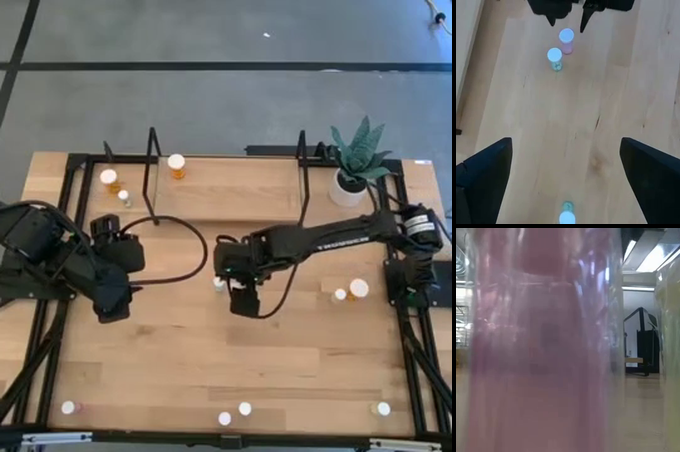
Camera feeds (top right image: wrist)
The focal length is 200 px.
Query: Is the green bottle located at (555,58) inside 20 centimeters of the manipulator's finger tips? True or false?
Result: false
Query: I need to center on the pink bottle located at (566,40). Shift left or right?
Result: right
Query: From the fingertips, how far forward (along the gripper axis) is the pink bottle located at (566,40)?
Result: 11.8 inches
